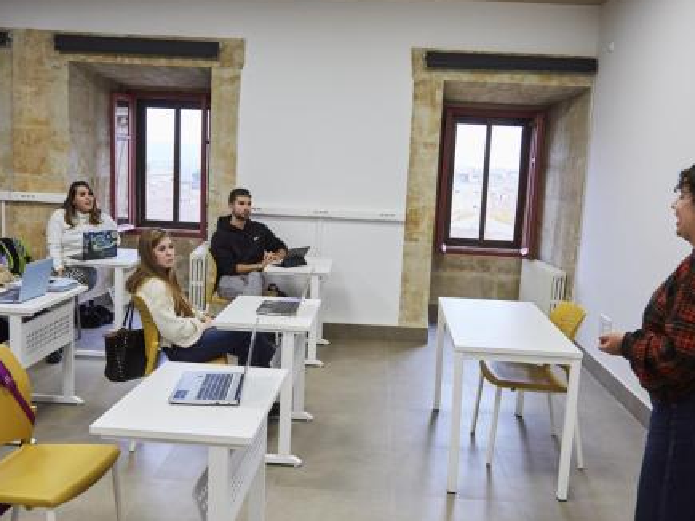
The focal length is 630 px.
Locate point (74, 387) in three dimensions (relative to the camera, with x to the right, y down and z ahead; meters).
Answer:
(-1.84, 0.85, 4.24)

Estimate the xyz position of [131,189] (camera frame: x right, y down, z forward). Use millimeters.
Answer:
(-2524, -833, 7351)

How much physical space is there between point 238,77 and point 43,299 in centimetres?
294

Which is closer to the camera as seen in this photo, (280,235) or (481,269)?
(280,235)

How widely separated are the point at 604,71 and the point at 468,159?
1.91m

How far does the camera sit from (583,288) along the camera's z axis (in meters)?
5.49

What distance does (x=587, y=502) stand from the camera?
3.13 m

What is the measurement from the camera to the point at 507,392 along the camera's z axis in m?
4.69

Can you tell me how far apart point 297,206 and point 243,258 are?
3.07 feet

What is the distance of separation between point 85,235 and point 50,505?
3304 mm

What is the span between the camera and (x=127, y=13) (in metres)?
5.76

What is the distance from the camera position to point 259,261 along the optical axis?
5.30 metres

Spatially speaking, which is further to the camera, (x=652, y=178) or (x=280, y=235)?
(x=280, y=235)

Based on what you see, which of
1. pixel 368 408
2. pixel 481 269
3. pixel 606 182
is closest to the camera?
pixel 368 408

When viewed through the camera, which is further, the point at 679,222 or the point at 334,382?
the point at 334,382

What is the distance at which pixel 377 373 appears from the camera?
498 centimetres

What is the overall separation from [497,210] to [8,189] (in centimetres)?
506

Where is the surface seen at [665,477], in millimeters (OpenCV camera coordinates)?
(973, 663, 1941)

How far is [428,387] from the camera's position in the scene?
4702mm

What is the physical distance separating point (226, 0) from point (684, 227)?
4879 mm

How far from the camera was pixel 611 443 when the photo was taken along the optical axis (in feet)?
12.6

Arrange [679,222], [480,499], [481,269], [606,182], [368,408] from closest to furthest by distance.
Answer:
[679,222]
[480,499]
[368,408]
[606,182]
[481,269]

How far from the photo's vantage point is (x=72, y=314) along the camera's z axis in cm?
414
